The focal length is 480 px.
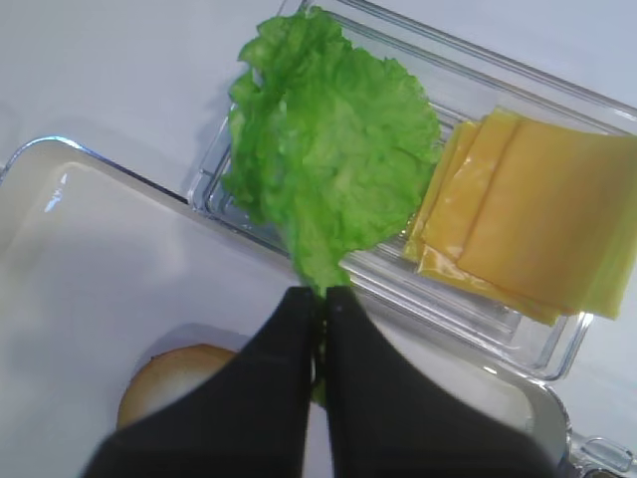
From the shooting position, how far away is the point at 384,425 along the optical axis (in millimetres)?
59

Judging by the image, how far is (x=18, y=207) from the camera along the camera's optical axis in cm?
32.1

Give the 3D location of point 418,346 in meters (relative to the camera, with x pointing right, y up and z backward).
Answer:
(0.058, -0.073, -0.291)

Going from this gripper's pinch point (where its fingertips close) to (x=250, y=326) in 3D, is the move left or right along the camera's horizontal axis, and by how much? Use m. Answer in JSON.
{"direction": "left", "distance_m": 0.044}

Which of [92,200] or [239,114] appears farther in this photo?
[92,200]

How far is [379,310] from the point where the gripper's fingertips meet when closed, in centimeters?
16.7

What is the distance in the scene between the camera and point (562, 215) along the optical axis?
0.243 metres

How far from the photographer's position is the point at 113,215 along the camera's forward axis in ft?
1.056

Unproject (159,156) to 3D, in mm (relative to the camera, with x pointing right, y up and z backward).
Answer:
(-107, 45, -324)

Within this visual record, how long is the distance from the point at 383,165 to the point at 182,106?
147 mm

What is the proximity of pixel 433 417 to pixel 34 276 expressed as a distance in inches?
13.00

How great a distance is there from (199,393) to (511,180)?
227 mm

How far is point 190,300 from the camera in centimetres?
30.9

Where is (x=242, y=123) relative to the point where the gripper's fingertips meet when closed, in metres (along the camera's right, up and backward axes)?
(-0.036, 0.072, -0.104)

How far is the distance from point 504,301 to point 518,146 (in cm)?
8.2

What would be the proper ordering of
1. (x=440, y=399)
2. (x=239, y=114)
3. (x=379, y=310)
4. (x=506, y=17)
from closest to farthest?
(x=440, y=399) → (x=239, y=114) → (x=379, y=310) → (x=506, y=17)

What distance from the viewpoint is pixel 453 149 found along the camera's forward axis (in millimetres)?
270

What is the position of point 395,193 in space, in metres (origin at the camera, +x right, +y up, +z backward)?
(0.042, 0.017, -0.272)

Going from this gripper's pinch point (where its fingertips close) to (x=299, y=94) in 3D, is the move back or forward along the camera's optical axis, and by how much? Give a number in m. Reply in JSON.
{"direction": "forward", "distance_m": 0.124}

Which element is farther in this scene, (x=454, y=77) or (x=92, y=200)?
(x=92, y=200)

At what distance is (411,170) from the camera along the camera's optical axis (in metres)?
0.273

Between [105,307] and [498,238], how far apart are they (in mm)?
243

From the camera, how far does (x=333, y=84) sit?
26.6 cm

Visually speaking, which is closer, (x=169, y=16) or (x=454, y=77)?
(x=454, y=77)

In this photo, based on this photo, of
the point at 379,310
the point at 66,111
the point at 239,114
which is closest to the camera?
the point at 239,114

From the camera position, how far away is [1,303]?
0.323 metres

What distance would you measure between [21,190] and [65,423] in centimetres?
15.2
